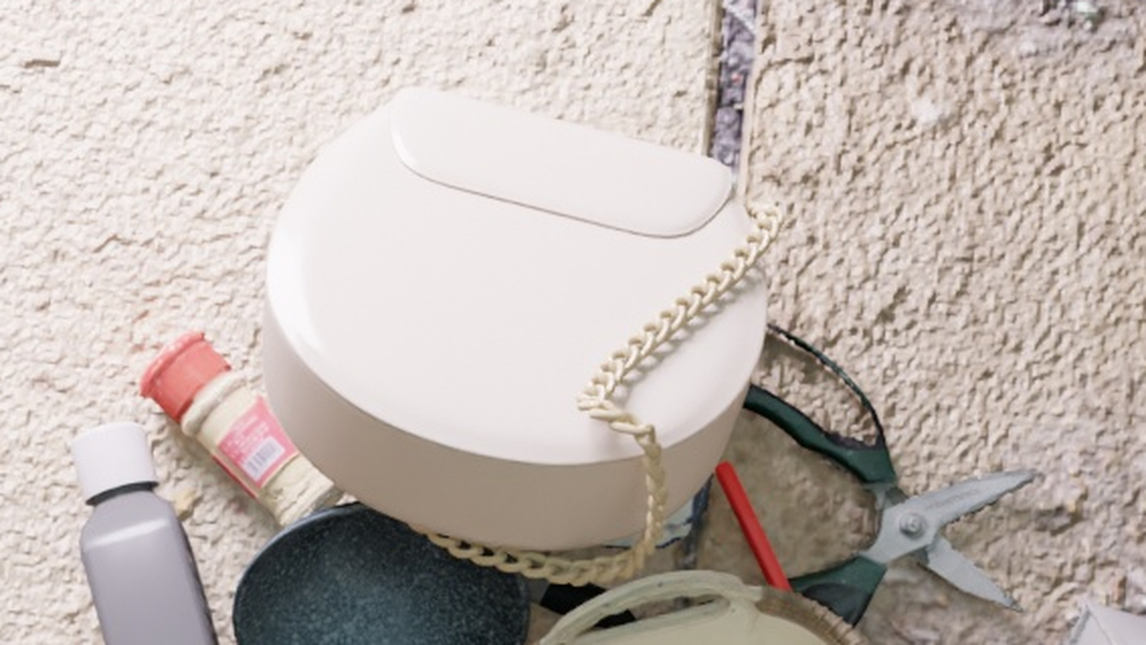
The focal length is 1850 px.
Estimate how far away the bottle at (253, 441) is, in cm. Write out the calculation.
Opposite edges: (160, 351), (322, 510)
True size ≈ 10.9 cm
Size in pixels = √((322 - 160)² + (510 - 351)²) = 227 px
Distance from the camera = focal length · true size / size in pixels = 1850 · 10.9 / 227 = 88.8 cm
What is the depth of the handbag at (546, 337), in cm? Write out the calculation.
Opposite edges: (263, 268), (747, 390)
True size ≈ 21.5 cm
Size in pixels = √((747 - 263)² + (390 - 268)²) = 499 px
Distance from the camera = focal length · true size / size in pixels = 1850 · 21.5 / 499 = 79.7 cm
